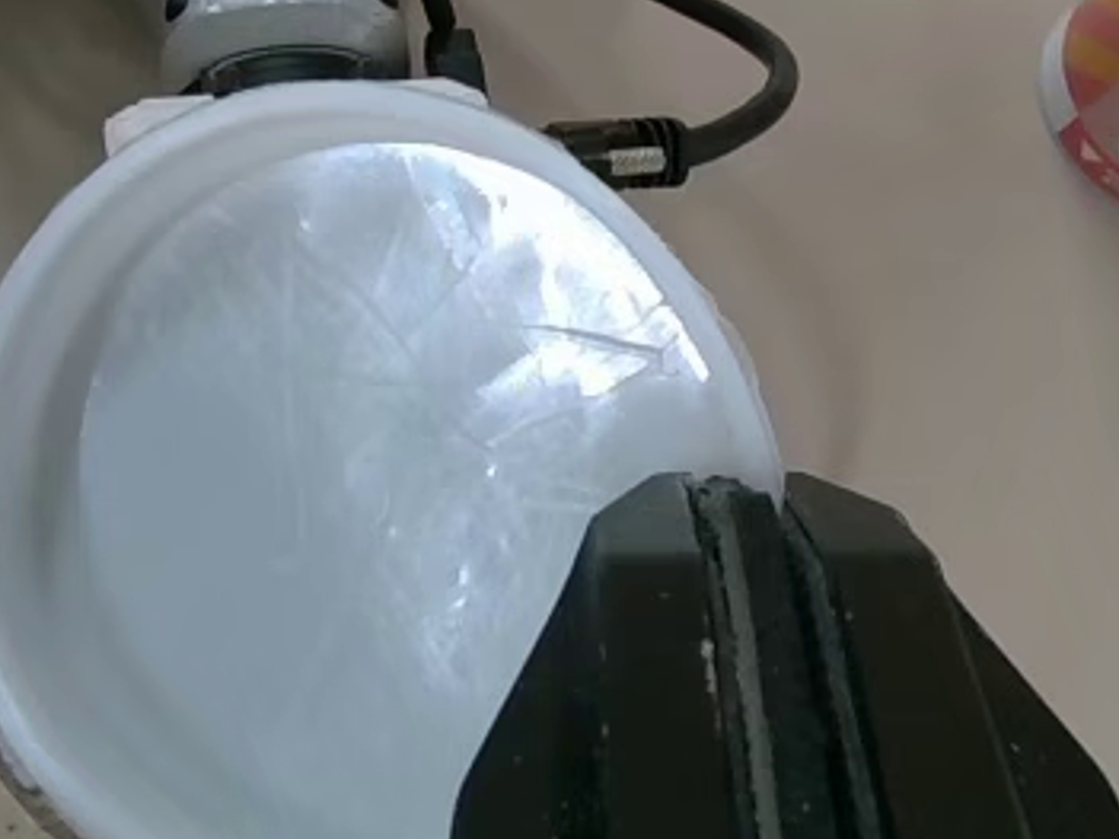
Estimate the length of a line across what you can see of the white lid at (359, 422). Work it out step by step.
Real size: about 6.7 cm
Edge pixels: (64, 816), (562, 153)
Size in pixels = sqrt((562 - 64)^2 + (816 - 153)^2) = 829 px
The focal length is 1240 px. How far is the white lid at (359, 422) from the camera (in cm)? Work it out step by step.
Depth = focal length * real size / size in pixels = 1240 * 6.7 / 829 = 10.0 cm
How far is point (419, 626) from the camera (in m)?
0.105
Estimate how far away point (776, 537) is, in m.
0.077
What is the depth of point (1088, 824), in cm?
6.3
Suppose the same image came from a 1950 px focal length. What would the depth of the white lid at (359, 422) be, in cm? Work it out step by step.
Depth = focal length * real size / size in pixels = 1950 * 6.7 / 829 = 15.8 cm
